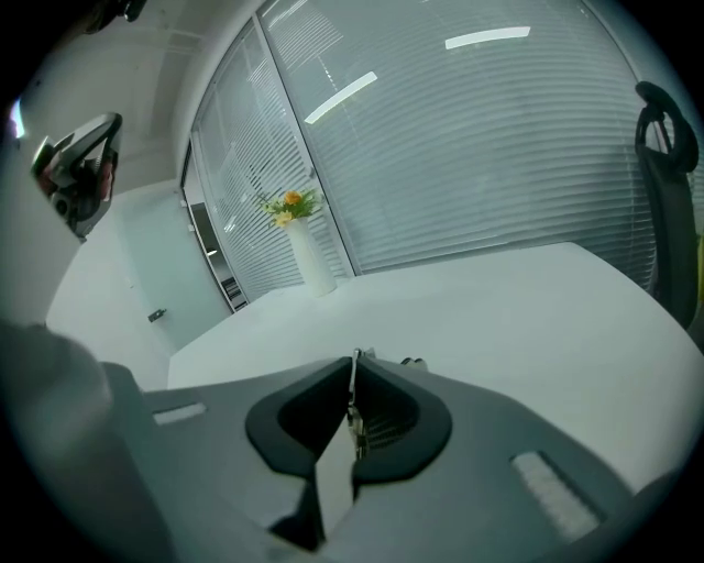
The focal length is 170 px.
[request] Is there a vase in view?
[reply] Yes.
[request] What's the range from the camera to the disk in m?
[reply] I don't see any disk in this image.
